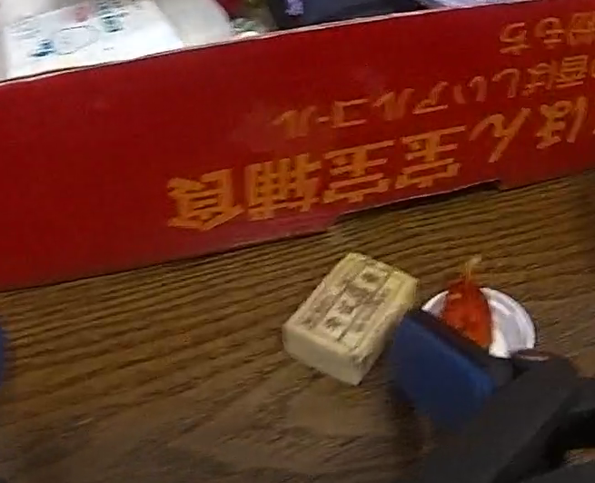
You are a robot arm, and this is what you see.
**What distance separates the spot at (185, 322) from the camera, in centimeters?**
18.4 centimeters

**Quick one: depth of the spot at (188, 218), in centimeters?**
18.5 centimeters

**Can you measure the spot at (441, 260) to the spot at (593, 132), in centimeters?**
6.9 centimeters

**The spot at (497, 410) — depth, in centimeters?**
8.8 centimeters

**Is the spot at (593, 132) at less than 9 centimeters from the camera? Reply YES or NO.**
NO

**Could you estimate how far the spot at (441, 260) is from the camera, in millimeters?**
198 millimeters

